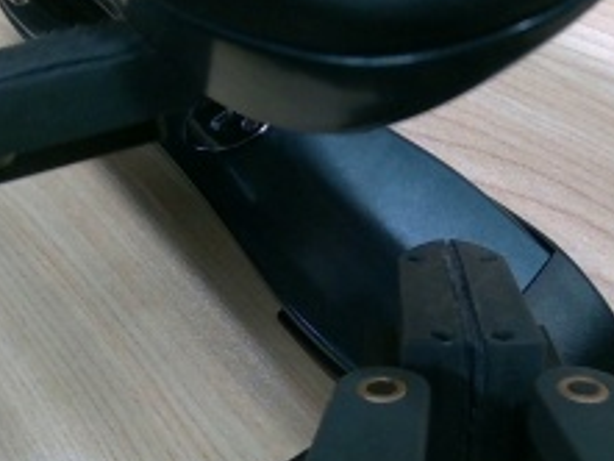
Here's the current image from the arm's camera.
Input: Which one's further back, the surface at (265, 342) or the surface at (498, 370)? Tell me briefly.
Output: Probably the surface at (265, 342).
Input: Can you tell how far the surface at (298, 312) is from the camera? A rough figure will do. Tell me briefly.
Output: I'd estimate 5 inches.
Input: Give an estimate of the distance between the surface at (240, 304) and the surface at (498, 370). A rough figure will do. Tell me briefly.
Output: About 4 inches, straight-line.
